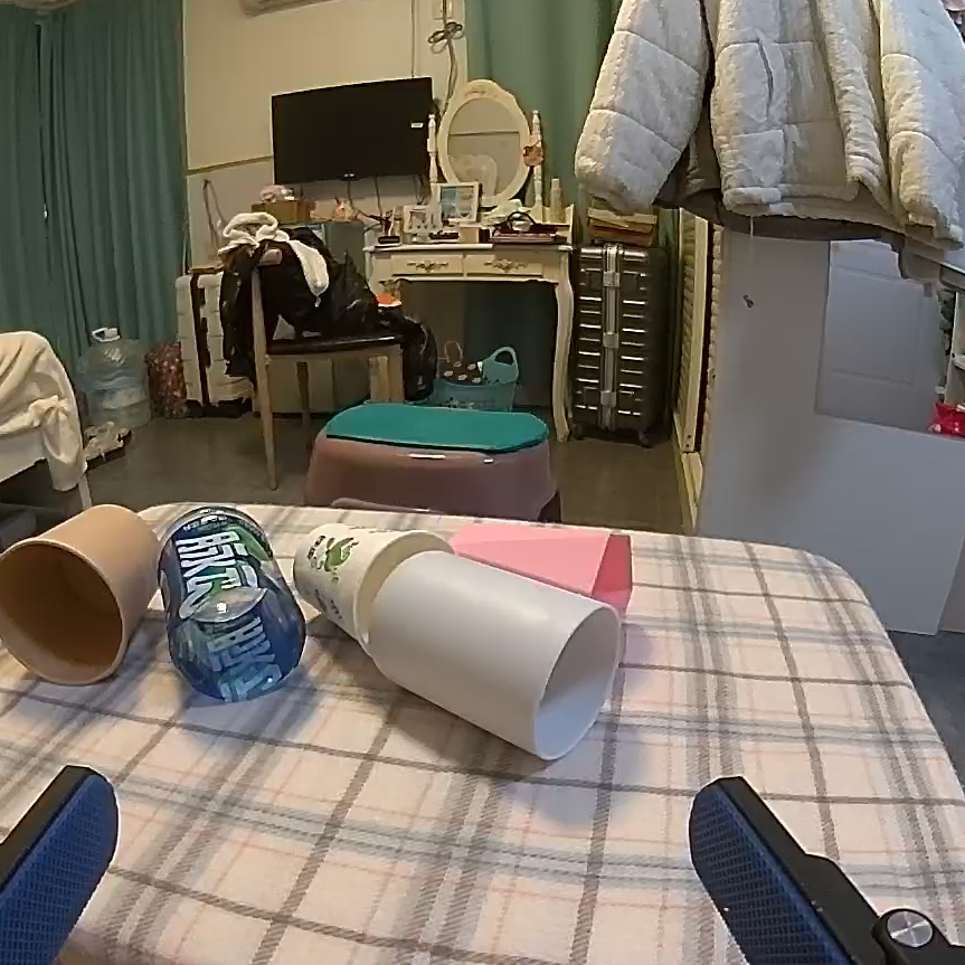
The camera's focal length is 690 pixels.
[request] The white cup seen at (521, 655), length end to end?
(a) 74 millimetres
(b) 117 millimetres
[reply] b
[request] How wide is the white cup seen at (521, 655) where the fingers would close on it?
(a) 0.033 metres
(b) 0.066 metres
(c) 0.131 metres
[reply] b
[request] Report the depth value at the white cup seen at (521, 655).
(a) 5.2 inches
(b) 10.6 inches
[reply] b
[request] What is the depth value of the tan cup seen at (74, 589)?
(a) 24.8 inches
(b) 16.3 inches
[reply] b
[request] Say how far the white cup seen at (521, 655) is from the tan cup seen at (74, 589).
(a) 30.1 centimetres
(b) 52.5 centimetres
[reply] a
